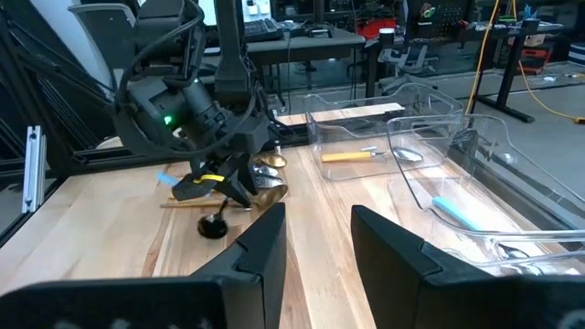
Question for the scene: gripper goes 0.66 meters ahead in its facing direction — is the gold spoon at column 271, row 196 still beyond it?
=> no
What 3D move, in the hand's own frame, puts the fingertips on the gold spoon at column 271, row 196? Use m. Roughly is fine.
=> In the end effector's own frame, reaching the gold spoon at column 271, row 196 takes a move of 0.06 meters left, 0.16 meters down and 0.33 meters forward.
